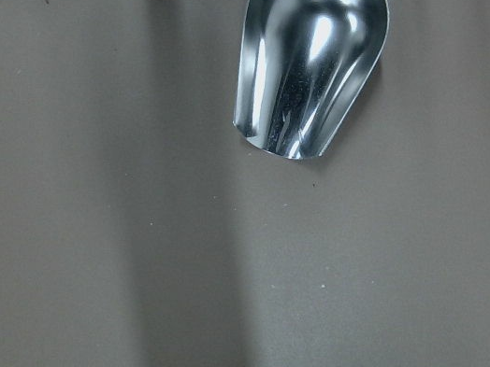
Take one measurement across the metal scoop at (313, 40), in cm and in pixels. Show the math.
Physical size ≈ 9.5 cm
Edges: (244, 27), (380, 54)
Size in pixels = √((380 − 244)² + (54 − 27)²) = 139 px
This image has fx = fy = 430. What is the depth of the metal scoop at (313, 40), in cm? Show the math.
Depth = focal length × physical size ÷ size in pixels = 430 × 9.5 ÷ 139 = 29.4 cm
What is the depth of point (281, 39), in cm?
30.1
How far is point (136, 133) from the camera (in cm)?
33.6
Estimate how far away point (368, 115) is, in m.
0.330
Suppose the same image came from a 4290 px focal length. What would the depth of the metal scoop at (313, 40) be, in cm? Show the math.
Depth = focal length × physical size ÷ size in pixels = 4290 × 9.5 ÷ 139 = 293.2 cm
